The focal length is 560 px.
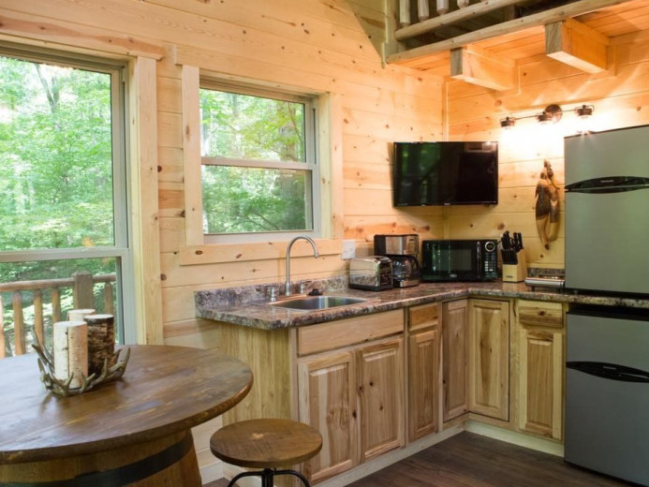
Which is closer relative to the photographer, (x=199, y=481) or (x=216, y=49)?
(x=199, y=481)

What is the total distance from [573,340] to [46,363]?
8.27 ft

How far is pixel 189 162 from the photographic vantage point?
2.82m

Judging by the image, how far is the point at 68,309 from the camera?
8.38 feet

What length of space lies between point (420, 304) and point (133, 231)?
1574 millimetres

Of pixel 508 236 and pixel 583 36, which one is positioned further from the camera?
pixel 508 236

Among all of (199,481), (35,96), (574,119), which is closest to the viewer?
(199,481)

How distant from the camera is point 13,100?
7.90 feet

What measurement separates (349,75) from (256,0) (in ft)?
2.56

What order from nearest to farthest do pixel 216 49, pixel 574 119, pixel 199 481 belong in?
pixel 199 481, pixel 216 49, pixel 574 119

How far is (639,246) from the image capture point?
2.77m

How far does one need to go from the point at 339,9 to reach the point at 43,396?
9.39 ft

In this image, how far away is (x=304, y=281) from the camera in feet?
10.8

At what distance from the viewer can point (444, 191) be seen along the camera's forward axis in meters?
3.91

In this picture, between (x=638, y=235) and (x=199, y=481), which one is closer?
(x=199, y=481)

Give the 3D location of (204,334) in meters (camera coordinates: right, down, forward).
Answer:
(-0.62, 0.47, 2.90)

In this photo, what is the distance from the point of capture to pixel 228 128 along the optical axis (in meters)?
3.11

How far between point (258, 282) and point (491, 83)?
2.03m

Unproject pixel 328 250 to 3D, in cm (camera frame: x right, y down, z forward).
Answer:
(2, 4, 343)

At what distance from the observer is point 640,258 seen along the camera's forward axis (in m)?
2.76

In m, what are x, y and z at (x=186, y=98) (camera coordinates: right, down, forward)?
(-0.69, -0.72, 2.80)

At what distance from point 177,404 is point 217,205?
1.75 metres

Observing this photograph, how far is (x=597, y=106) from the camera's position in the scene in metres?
3.52
